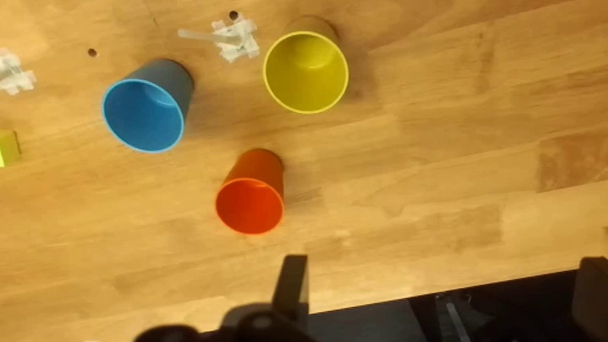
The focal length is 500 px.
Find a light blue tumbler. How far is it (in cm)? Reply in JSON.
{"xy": [145, 101], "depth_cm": 54.8}
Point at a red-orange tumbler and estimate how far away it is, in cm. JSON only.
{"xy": [249, 202], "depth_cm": 58.5}
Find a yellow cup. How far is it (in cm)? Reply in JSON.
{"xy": [306, 76], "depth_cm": 52.3}
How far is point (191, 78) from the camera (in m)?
0.54
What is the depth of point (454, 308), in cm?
170.1
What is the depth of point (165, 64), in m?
0.52
